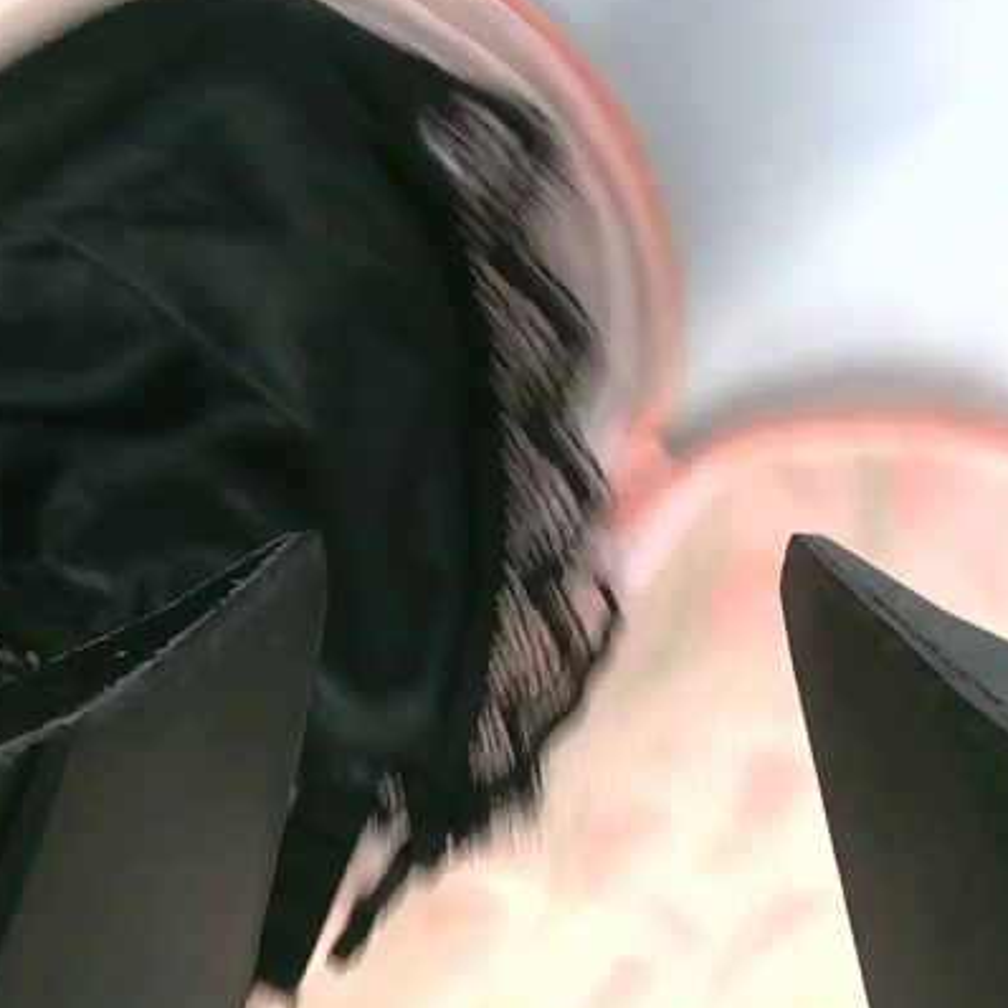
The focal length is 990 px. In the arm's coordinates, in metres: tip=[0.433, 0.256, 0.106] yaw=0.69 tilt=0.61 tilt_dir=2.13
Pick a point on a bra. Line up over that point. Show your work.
Bra: pixel (117, 353)
Going straight down, the gripper lands at: (526, 460)
Error right in the image ≈ -0.077 m
Error up in the image ≈ 0.020 m
Image right, in the arm's axes = (cos(yaw), sin(yaw)) = (cos(0.69), sin(0.69)) = (0.771, 0.637)
Image up, in the arm's axes = (-sin(yaw), cos(yaw)) = (-0.637, 0.771)
Move = error right × image right + error up × image up = -0.077 × (0.771, 0.637) + 0.020 × (-0.637, 0.771) = (-0.072, -0.034) m
New position = tip + move = (0.433, 0.256) + (-0.072, -0.034) = (0.361, 0.222) m
Length of the move = √((-0.072)² + (-0.034)²) = 0.080 m
Already lined up (within 0.02 m)? 0.080 ≥ 0.02, so no
